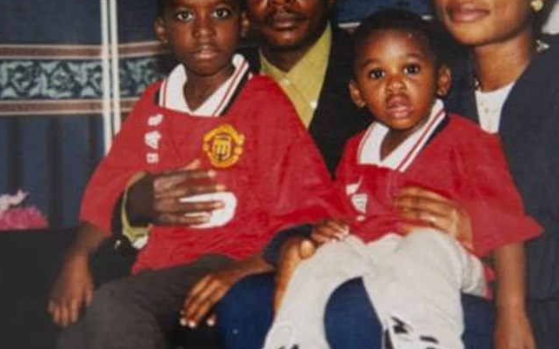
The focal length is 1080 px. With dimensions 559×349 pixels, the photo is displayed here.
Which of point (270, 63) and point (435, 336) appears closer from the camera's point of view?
point (435, 336)

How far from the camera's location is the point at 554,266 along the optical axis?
1.33m

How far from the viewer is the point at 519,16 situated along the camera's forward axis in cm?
150

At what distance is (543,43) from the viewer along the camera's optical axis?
1502 millimetres

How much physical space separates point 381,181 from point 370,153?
5 centimetres

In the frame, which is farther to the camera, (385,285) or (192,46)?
(192,46)

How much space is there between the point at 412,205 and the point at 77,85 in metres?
1.43

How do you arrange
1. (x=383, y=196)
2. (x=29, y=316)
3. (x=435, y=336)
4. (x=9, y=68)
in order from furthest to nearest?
(x=9, y=68) → (x=29, y=316) → (x=383, y=196) → (x=435, y=336)

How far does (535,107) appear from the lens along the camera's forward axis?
1.44 m

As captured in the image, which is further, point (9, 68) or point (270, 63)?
point (9, 68)

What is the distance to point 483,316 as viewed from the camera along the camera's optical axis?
130cm

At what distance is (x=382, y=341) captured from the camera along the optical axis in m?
1.25

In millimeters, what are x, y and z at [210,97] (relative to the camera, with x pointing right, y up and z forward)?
(-102, 114, 1606)

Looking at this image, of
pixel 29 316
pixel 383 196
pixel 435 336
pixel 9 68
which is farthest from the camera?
pixel 9 68

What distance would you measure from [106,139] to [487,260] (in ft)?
4.76

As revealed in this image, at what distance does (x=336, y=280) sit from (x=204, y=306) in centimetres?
21

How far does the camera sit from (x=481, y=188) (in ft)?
4.52

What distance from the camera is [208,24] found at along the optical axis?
1.59 m

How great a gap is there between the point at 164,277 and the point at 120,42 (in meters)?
1.12

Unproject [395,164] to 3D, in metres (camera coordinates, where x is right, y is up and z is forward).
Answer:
(0.16, 0.01, 1.45)

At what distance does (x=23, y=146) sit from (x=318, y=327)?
1.49 m

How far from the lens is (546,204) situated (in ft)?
4.54

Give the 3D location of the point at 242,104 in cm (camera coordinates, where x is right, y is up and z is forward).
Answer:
(-5, 10, 159)
